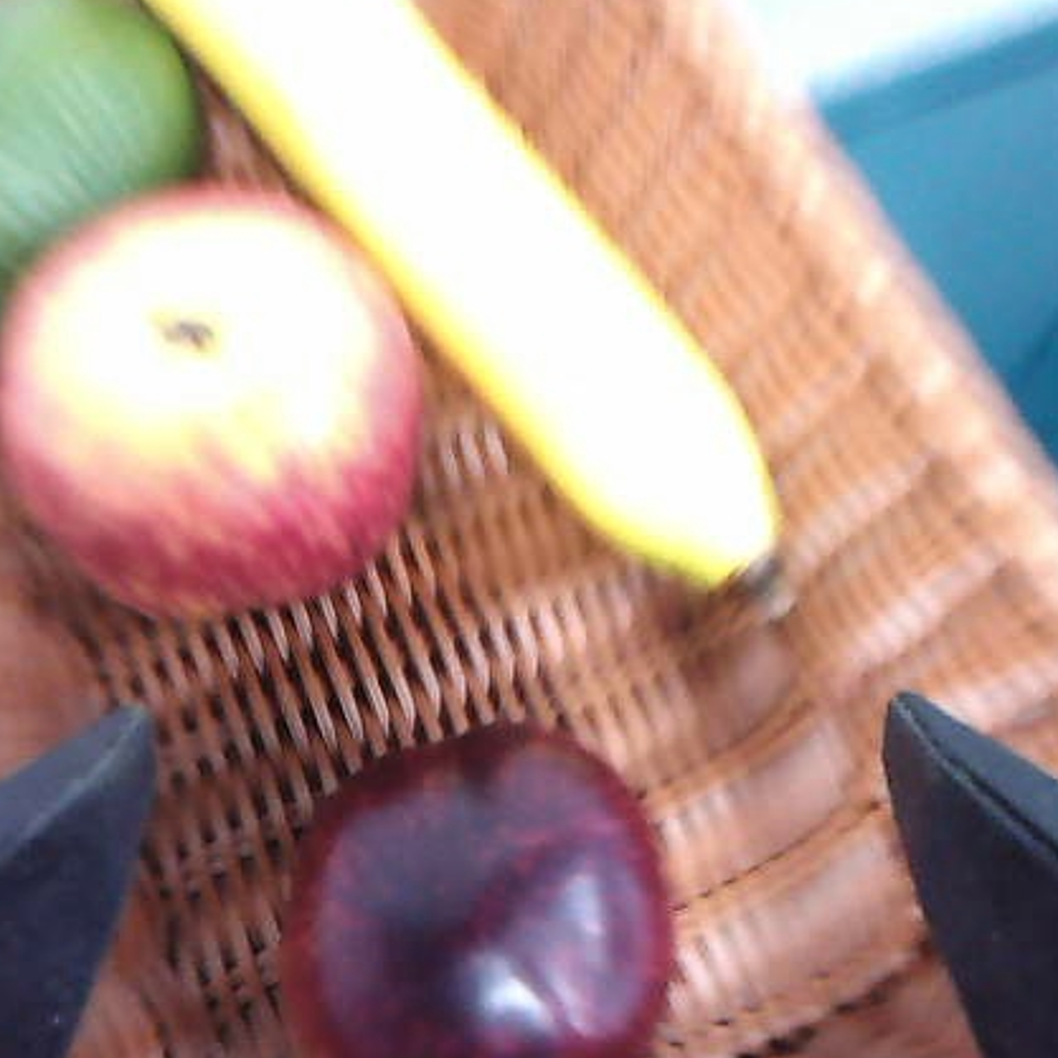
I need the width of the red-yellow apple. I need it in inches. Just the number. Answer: 2.6
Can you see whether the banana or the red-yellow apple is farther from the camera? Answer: banana
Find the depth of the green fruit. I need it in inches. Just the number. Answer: 8.2
